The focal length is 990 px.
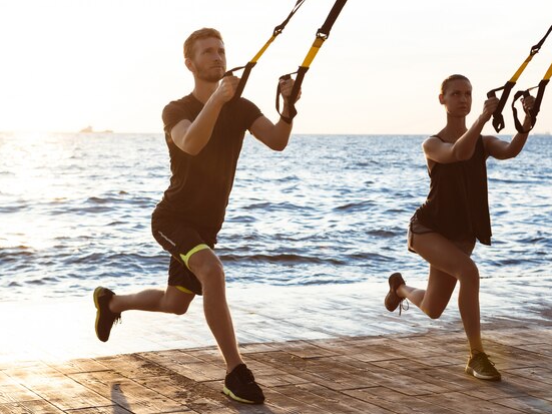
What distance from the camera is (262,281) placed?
1367 cm

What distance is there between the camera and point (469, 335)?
596cm

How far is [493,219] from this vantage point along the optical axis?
25268 millimetres

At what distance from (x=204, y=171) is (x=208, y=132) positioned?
0.43 meters

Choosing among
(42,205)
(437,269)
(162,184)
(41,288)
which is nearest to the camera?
(437,269)

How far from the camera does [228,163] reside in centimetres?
549

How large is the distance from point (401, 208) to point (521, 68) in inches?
928

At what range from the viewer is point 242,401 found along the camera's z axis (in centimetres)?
508

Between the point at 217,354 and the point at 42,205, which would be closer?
the point at 217,354

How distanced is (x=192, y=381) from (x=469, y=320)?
1.69 meters

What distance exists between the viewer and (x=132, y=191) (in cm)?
3438

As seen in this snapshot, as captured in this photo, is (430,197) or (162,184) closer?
(430,197)

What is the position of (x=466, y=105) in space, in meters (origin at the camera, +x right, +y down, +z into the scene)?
(1.15, -0.61, 6.03)

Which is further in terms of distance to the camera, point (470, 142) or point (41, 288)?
point (41, 288)

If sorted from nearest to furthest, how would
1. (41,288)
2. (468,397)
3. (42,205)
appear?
(468,397)
(41,288)
(42,205)

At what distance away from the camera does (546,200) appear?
31.6 meters

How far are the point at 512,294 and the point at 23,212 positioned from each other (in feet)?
63.9

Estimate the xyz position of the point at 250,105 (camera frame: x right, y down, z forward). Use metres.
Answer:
(-0.14, -0.57, 5.60)

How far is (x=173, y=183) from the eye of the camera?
18.3 ft

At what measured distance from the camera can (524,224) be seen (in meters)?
23.5

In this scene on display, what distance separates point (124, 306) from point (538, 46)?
2.92 m

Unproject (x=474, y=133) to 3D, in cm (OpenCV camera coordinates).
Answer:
(110, -41, 555)

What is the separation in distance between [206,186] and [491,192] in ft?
106
